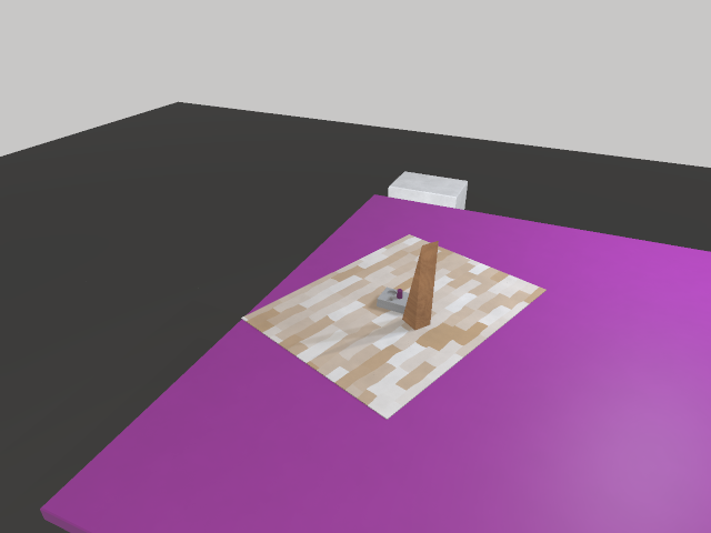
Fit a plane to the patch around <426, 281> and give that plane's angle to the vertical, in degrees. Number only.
0

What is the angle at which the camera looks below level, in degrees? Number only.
30

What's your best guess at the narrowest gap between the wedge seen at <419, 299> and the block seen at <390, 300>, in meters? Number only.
0.009

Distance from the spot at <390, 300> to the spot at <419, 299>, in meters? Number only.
0.112

